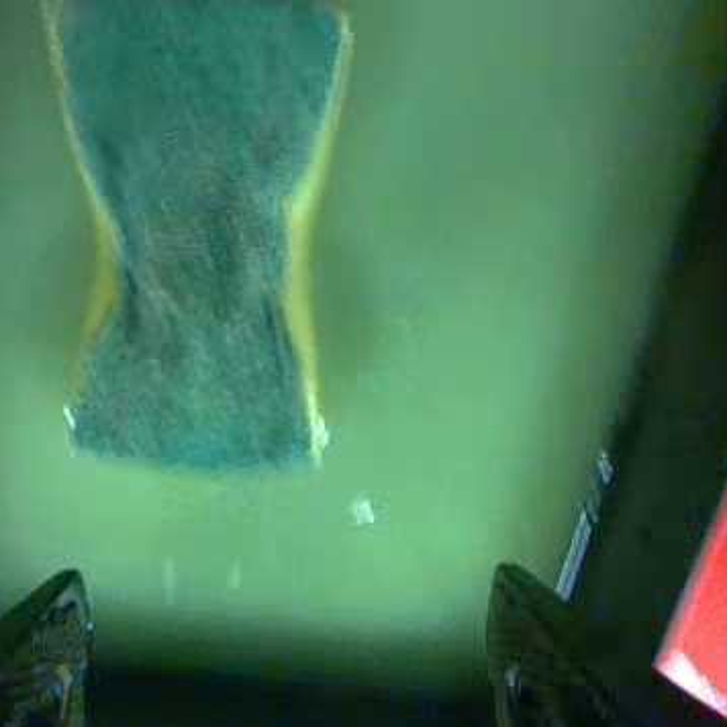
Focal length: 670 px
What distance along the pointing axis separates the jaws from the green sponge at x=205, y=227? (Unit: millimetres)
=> 58mm.
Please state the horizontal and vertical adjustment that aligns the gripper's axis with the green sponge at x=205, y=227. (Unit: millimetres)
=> Left by 17mm, up by 40mm.
